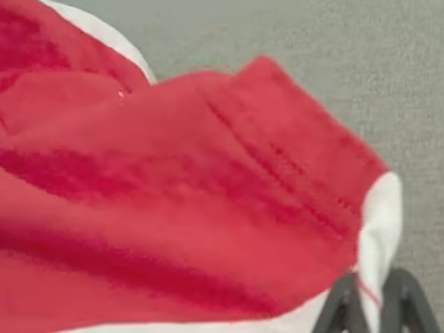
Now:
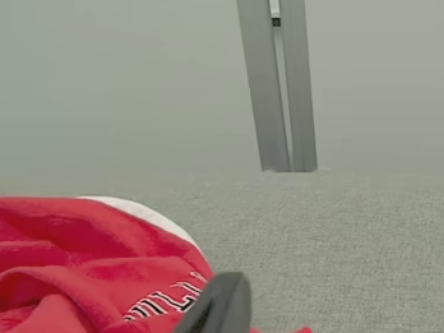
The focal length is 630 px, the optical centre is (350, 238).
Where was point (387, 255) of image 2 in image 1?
[384, 58]
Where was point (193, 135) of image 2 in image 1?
out of view
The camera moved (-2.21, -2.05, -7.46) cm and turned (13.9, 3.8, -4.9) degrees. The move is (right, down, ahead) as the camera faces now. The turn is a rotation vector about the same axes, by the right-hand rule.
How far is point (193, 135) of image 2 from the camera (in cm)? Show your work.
Same point in image 1: out of view, so can't triangulate
Estimated depth ~ 82.6 cm
